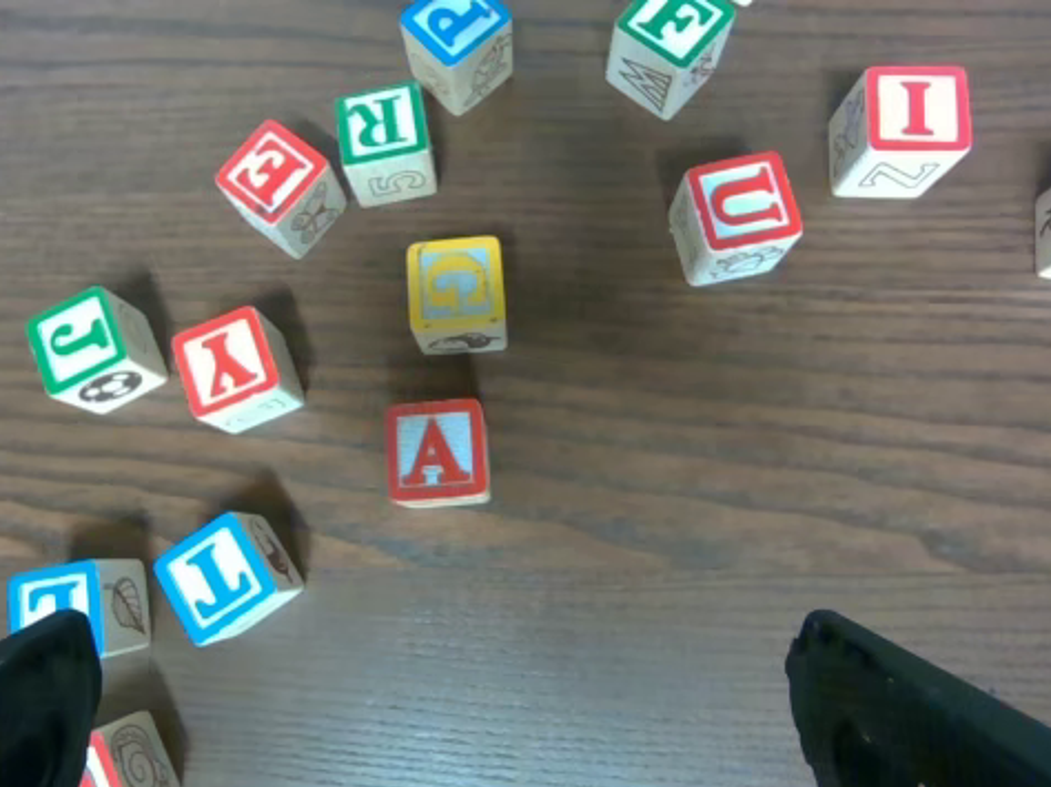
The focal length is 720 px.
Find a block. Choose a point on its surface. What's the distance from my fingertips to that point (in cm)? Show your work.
Where the fingertips would meet: at (430, 654), depth ≈ 9.5 cm
Block: at (903, 129), depth ≈ 22.3 cm
Forward = object depth − fingertip depth = 22.3 − 9.5 = 12.8 cm
Right of the fingertips ≈ 14.7 cm
Down from the fingertips ≈ -11.8 cm
Straight-line distance = √(forward² + right² + down²) = √(12.8² + 14.7² + (-11.8)²) = 22.8 cm
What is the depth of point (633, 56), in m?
0.249
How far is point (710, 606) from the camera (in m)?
0.229
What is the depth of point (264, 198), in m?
0.244
